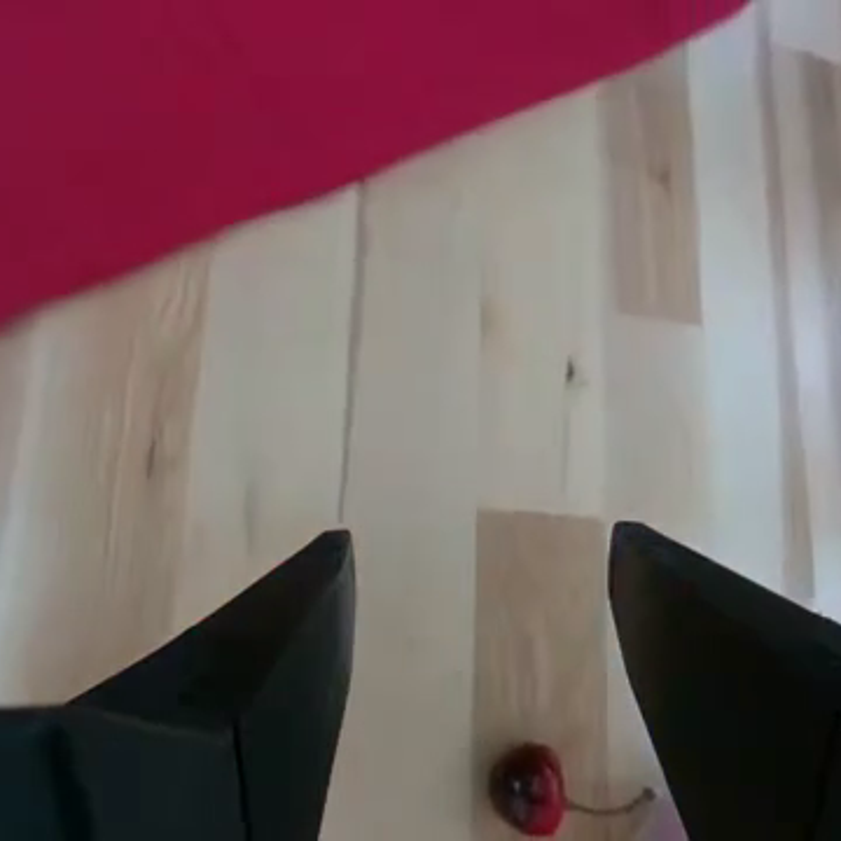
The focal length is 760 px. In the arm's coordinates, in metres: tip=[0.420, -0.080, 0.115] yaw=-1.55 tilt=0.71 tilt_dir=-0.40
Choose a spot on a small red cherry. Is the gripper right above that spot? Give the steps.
Small red cherry: at (531, 790)
Going straight down, the gripper lands at: (308, 606)
Gap right in the picture ≈ 0.064 m
Gap up in the picture ≈ -0.050 m
Picture right, in the arm's axes = (cos(yaw), sin(yaw)) = (cos(-1.55), sin(-1.55)) = (0.021, -1.000)
Picture up, in the arm's axes = (-sin(yaw), cos(yaw)) = (1.000, 0.021)
Move = gap right * picture right + gap up * picture up = 0.064 * (0.021, -1.000) + (-0.050) * (1.000, 0.021) = (-0.049, -0.065) m
Goal = tip + move = (0.420, -0.080) + (-0.049, -0.065) = (0.371, -0.145) m
Length of the move = sqrt((-0.049)^2 + (-0.065)^2) = 0.081 m
Lined up (within 0.02 m)? 0.081 >= 0.02, so no
